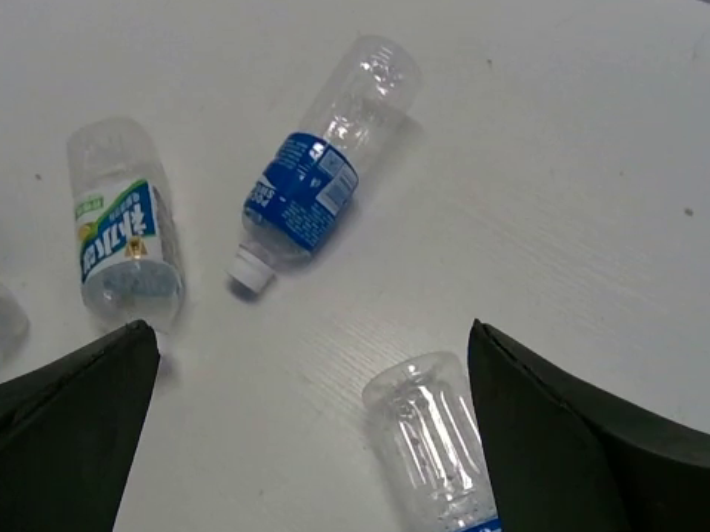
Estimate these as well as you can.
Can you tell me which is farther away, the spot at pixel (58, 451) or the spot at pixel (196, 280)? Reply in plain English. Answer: The spot at pixel (196, 280) is further away.
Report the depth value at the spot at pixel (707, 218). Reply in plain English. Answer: It's about 436 mm away.
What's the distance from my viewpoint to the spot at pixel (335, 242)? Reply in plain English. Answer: Approximately 447 mm.
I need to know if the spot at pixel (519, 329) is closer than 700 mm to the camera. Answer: Yes.
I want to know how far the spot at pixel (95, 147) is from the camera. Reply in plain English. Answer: Roughly 438 mm from the viewpoint.
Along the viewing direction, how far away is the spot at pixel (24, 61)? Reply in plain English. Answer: Roughly 563 mm.
